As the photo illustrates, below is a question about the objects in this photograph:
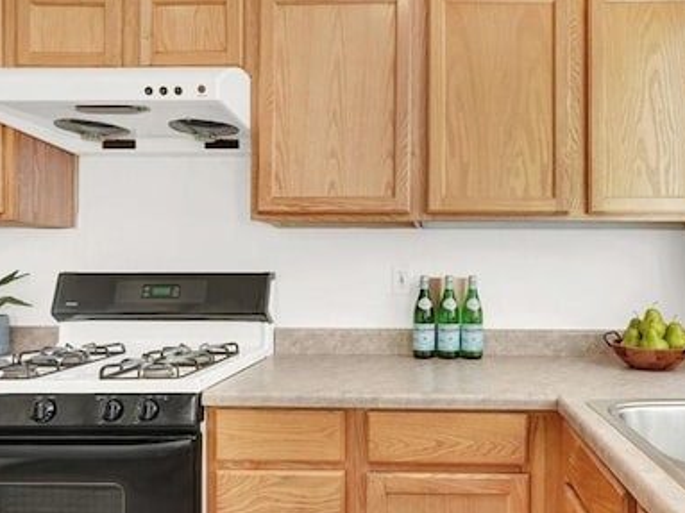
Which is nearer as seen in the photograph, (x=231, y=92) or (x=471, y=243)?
(x=231, y=92)

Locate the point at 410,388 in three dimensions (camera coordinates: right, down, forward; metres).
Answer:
(0.18, 0.35, 1.68)

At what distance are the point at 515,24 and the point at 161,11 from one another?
1.10 m

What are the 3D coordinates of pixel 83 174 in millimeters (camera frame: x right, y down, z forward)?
(-939, -301, 2519)

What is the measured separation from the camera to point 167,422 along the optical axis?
1.67 m

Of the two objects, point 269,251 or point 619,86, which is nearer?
point 619,86

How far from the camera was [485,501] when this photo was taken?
1594 millimetres

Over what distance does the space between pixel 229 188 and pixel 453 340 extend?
989mm

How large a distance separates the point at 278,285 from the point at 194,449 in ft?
2.74

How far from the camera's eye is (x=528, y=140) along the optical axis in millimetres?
1922

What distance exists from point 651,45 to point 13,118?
195 cm

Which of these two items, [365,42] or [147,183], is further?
[147,183]

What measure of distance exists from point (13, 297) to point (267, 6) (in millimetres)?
1410

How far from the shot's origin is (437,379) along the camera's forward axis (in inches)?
71.6

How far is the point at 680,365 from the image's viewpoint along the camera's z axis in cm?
195

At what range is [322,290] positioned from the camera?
2.38m

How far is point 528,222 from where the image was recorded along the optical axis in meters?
2.12

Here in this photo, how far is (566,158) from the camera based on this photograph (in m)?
1.90

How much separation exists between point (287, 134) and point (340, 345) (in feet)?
2.56

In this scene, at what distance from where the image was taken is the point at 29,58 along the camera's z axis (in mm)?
2177

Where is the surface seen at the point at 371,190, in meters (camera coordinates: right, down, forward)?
(0.09, -0.20, 1.99)
